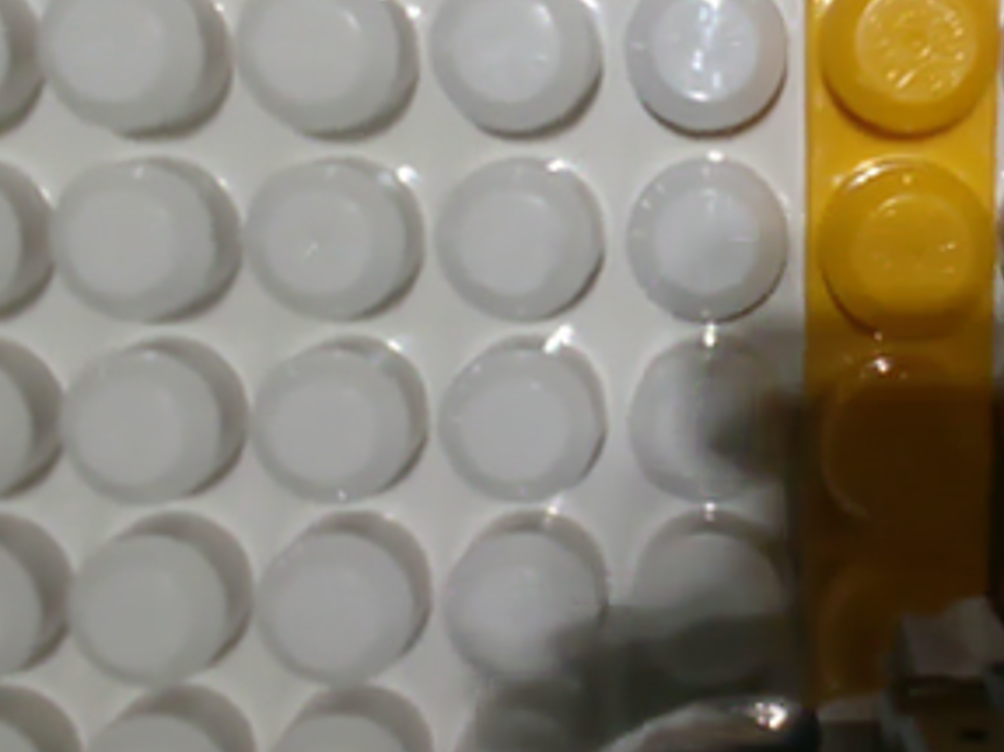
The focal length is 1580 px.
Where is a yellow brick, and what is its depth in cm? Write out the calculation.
Position in the image: (904, 33)
Edges: (804, 322), (990, 324)
Span in pixels = sqrt((990 - 804)^2 + (324 - 322)^2) = 186 px
Actual span ≈ 3.0 cm
Distance = focal length * actual span / span in pixels = 1580 * 3.0 / 186 = 25.5 cm
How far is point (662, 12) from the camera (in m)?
0.26
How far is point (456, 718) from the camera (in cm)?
28.6
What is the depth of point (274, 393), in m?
0.27
